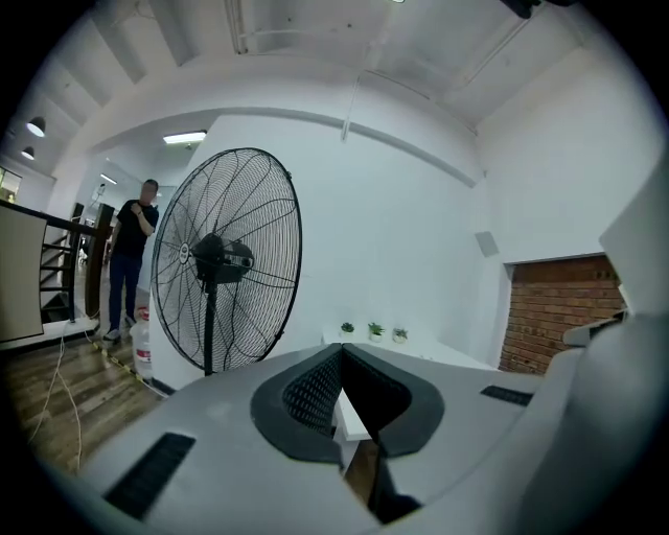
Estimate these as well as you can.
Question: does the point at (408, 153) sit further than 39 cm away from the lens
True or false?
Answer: true

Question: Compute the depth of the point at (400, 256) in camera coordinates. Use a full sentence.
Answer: From the lens, the point at (400, 256) is about 89.1 cm away.

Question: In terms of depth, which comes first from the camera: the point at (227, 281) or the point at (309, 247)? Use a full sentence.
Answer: Checking the point at (227, 281) against the point at (309, 247), the one with less depth is the point at (227, 281).

